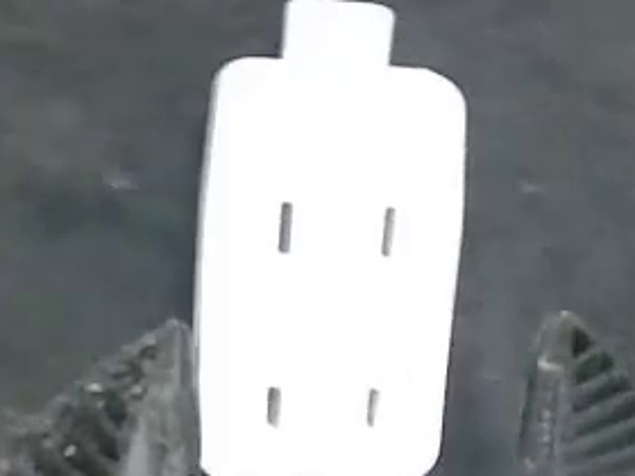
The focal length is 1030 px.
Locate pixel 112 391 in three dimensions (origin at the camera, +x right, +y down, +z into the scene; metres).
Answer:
(-0.023, 0.017, 0.114)

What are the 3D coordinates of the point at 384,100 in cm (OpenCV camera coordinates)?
(0.8, -1.7, 12.5)

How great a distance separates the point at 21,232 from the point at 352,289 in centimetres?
4.3

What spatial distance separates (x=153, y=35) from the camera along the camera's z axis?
129 mm

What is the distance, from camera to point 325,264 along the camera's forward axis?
12.7cm

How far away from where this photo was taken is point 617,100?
13.5 centimetres

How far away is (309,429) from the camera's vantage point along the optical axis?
130 millimetres

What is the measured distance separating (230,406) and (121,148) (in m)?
0.036

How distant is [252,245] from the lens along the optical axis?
0.126m

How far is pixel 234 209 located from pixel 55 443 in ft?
0.118

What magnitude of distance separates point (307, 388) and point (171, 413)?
0.063ft

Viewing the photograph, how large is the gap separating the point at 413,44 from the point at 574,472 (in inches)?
2.27

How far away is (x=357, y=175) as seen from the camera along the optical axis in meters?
0.126

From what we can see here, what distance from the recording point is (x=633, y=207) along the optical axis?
0.139 m

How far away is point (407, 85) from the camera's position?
0.411 feet

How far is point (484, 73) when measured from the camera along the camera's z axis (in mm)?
133

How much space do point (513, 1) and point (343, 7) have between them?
2.3 centimetres

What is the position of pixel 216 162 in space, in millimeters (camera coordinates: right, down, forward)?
(-12, -9, 125)
